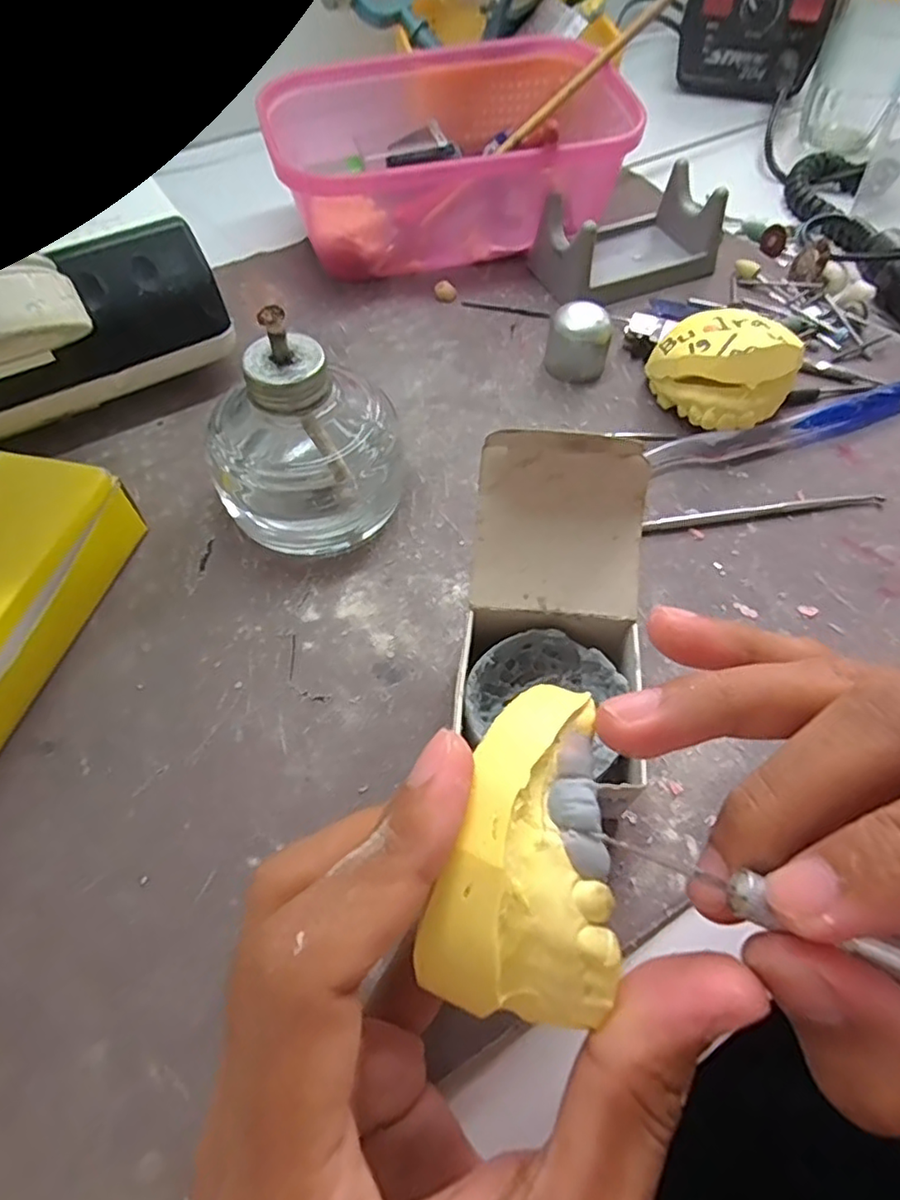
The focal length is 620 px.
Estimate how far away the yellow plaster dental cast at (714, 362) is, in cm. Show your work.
Edge pixels: (644, 366), (801, 366)
Actual size ≈ 7.2 cm
Size in the image = 801 − 644 = 157 px
Distance from the camera = focal length × actual size ÷ size in the image = 620 × 7.2 ÷ 157 = 28.4 cm
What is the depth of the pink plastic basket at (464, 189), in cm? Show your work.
Edge pixels: (274, 172), (646, 111)
Actual size ≈ 21.4 cm
Size in the image = √((646 − 274)² + (172 − 111)²) = 377 px
Distance from the camera = focal length × actual size ÷ size in the image = 620 × 21.4 ÷ 377 = 35.2 cm
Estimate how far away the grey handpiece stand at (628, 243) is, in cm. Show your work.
Edge pixels: (528, 263), (725, 210)
Actual size ≈ 11.3 cm
Size in the image = √((725 − 528)² + (263 − 210)²) = 204 px
Distance from the camera = focal length × actual size ÷ size in the image = 620 × 11.3 ÷ 204 = 34.3 cm
